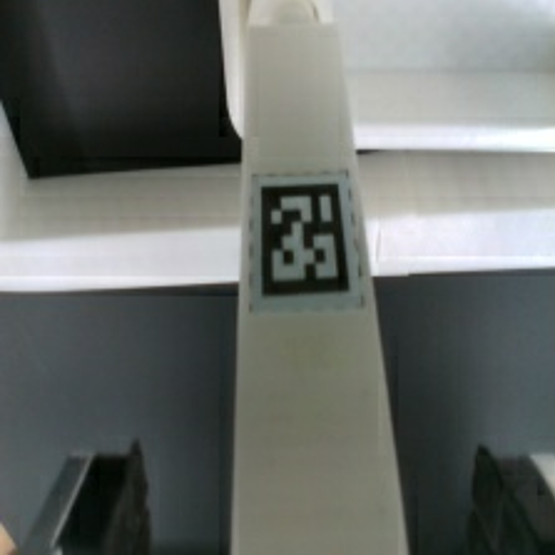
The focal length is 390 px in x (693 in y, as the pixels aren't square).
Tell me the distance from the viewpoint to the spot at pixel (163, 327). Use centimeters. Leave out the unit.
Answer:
26.4
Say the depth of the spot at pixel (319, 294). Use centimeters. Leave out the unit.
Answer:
8.9
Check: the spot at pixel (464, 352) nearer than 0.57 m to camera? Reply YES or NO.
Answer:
YES
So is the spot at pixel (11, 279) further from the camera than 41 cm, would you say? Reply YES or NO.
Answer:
NO
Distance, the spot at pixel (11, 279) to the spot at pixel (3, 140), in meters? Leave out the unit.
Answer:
0.041
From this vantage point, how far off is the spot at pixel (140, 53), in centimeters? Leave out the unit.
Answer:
18.7
